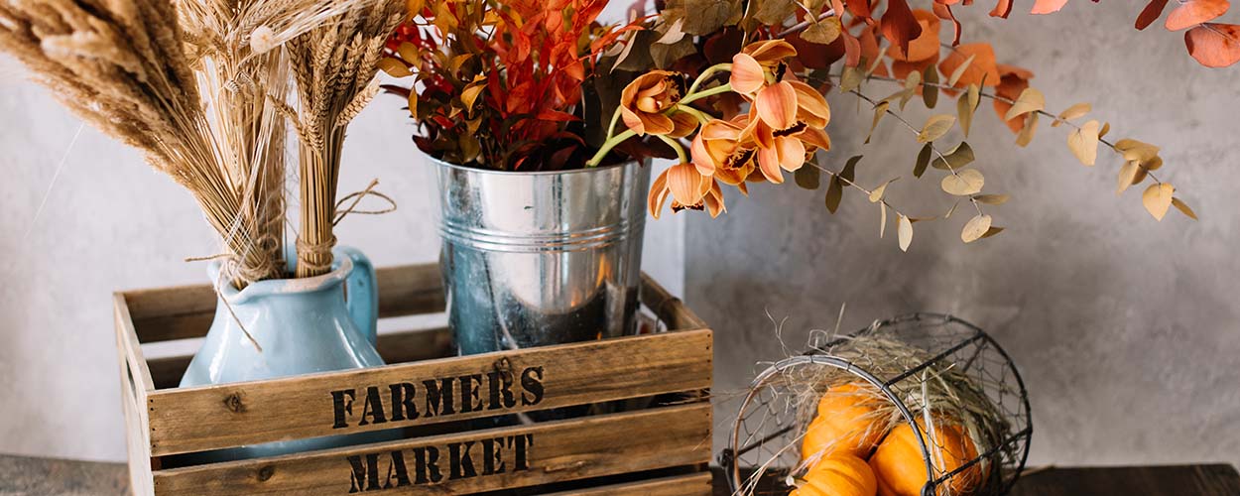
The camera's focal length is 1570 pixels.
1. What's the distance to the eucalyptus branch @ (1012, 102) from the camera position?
123.6 centimeters
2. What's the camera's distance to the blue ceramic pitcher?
114.2 centimeters
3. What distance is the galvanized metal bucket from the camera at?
118.0 centimeters
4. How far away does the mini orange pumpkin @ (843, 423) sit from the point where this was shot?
121.5 centimeters
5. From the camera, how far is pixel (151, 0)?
94.5 centimeters
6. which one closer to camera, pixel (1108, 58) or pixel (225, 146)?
pixel (225, 146)
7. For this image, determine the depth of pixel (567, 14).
111.2 centimeters
